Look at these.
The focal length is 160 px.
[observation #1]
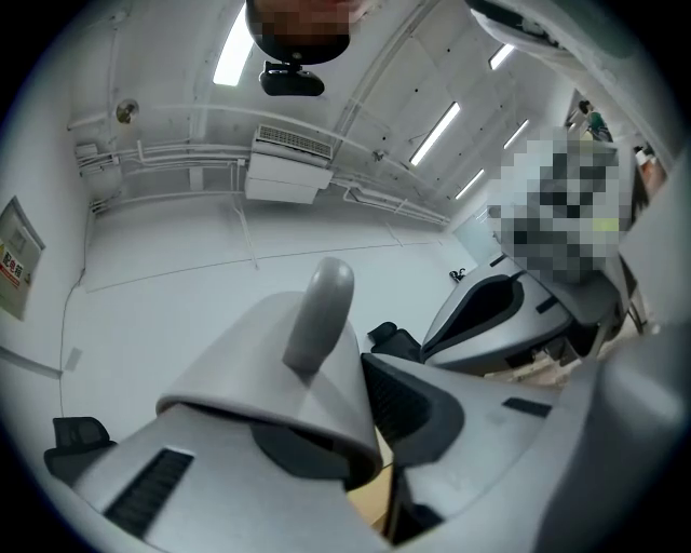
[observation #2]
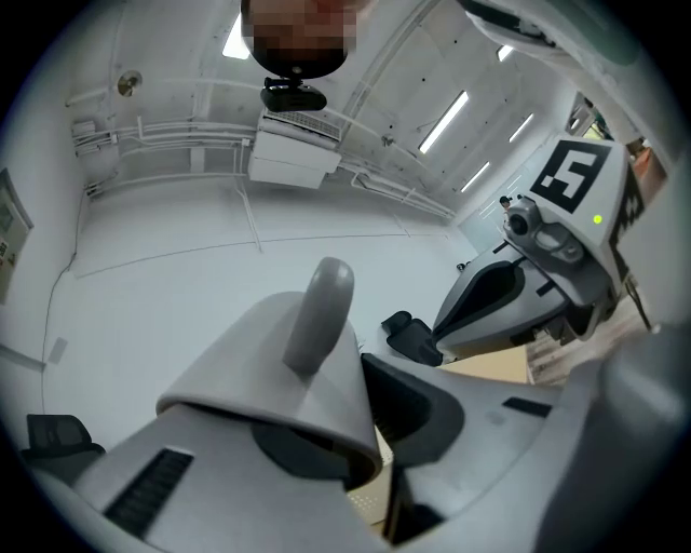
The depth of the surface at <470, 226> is 4.69 meters.
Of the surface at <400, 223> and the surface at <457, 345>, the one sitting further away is the surface at <400, 223>.
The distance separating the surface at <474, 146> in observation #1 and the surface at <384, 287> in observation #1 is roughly 5.23 meters.
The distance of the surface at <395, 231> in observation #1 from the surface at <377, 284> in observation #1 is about 1.69 meters.
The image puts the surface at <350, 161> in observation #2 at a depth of 1.95 meters.
